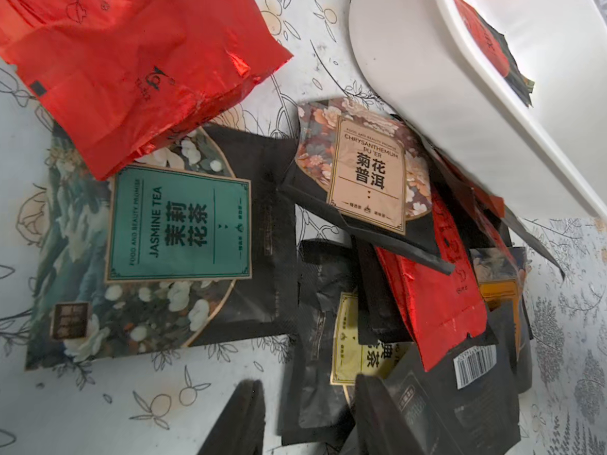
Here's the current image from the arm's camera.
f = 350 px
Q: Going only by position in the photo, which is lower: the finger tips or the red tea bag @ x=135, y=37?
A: The finger tips.
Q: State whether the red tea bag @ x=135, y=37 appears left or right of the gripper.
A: Left.
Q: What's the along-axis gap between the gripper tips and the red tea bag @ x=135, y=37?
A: 5.6 cm.
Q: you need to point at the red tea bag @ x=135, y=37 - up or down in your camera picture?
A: Up.
